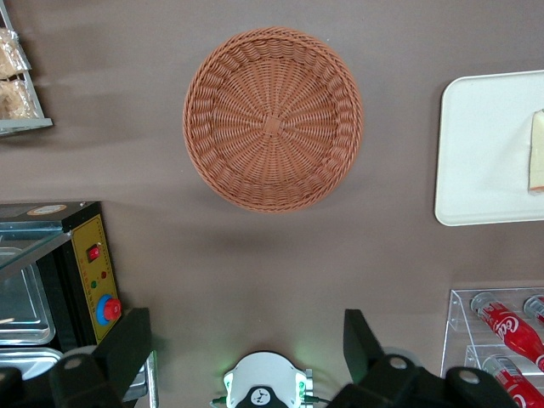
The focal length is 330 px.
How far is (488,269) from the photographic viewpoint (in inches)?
25.80

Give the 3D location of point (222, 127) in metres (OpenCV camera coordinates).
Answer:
(-0.092, -0.143, 0.580)

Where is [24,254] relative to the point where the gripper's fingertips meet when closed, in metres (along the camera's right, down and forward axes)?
(-0.332, 0.011, 0.287)

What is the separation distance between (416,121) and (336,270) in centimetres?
31.9

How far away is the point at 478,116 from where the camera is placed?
568 mm

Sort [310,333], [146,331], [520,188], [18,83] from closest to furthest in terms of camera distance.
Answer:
[146,331], [18,83], [520,188], [310,333]

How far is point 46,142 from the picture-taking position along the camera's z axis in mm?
612

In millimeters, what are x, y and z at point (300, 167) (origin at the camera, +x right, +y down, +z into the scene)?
(47, -73, 595)

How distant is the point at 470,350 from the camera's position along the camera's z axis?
27.81 inches

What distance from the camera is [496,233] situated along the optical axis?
63.3 centimetres

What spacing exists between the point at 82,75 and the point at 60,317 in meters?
0.427

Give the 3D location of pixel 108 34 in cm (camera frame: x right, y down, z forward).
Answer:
(-28.0, -29.4, 55.3)

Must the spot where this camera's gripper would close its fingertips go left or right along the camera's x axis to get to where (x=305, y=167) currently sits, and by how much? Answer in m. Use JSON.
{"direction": "right", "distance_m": 0.068}

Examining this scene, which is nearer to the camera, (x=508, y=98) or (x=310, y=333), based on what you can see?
(x=508, y=98)

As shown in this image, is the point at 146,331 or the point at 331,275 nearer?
the point at 146,331

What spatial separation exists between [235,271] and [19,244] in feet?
1.208

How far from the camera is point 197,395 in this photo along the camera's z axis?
78.1 centimetres

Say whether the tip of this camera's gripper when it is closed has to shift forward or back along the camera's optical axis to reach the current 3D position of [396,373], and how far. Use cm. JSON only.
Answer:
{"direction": "back", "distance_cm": 6.5}

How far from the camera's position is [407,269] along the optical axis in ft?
2.172

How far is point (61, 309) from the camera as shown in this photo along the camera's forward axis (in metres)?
0.567

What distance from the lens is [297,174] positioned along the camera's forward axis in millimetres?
598

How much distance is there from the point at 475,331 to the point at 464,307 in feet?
0.207

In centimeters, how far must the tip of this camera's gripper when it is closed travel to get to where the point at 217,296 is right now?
56.1

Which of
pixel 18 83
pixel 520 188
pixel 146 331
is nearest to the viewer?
pixel 146 331

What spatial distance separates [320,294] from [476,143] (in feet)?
1.340

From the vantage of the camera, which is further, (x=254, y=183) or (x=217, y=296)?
(x=217, y=296)

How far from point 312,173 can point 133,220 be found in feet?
1.195
